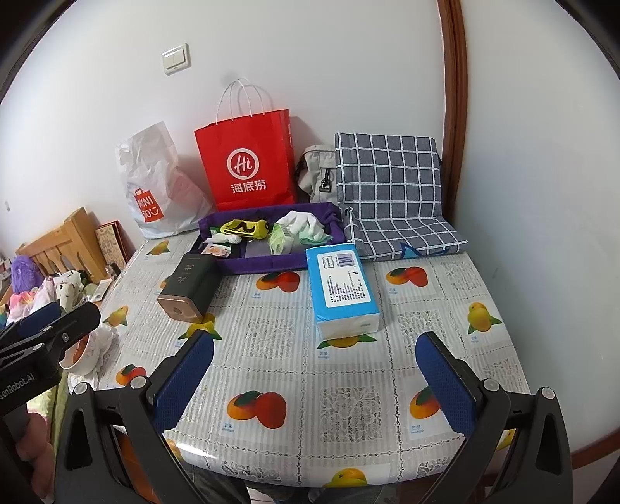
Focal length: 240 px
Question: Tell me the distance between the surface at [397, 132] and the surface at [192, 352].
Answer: 736 millimetres

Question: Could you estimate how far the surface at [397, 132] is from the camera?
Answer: 605 millimetres

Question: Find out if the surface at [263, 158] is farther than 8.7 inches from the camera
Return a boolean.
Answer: true

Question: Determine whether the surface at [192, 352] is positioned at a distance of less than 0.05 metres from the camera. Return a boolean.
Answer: false

